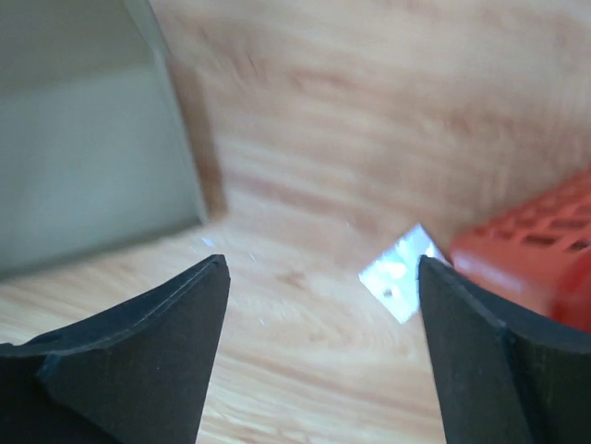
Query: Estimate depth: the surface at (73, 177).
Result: I'd estimate 335 mm.
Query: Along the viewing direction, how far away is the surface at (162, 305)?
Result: Somewhere near 99 mm.
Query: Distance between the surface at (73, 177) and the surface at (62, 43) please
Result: Around 108 mm, point to point.
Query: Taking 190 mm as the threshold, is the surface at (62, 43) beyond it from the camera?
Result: Yes
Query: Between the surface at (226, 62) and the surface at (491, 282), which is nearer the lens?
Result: Going with the surface at (491, 282).
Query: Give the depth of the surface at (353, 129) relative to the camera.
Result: Depth: 318 mm.
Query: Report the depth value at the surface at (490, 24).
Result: About 306 mm.
